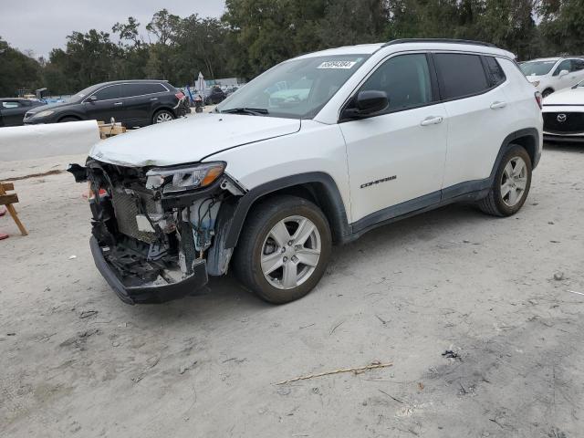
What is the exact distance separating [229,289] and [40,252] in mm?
2495

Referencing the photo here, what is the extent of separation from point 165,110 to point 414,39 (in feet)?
40.5

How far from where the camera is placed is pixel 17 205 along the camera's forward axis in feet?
23.9

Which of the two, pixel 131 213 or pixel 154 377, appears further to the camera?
pixel 131 213

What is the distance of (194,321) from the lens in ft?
11.7

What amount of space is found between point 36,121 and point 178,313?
11862 millimetres

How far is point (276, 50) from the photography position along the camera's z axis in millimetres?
60844

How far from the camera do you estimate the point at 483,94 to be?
15.8 ft

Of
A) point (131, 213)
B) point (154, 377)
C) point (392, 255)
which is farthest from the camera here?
point (392, 255)

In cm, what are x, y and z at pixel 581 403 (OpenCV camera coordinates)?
(144, 92, 246)

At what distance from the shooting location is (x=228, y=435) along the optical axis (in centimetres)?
243

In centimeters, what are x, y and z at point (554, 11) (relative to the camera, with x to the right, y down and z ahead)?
(1414, -1119, 2666)

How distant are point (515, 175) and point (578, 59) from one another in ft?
42.8

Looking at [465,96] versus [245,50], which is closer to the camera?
[465,96]

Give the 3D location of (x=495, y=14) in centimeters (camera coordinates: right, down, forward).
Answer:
(1243, -1249, 3014)

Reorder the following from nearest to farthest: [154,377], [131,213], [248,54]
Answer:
[154,377] < [131,213] < [248,54]

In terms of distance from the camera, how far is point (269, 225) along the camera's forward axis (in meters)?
3.40

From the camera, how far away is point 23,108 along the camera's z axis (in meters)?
18.3

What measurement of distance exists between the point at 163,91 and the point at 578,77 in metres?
12.8

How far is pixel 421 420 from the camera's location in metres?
2.43

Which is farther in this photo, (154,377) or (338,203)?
(338,203)

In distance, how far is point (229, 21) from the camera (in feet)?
221

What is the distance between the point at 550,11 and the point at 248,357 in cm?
3023
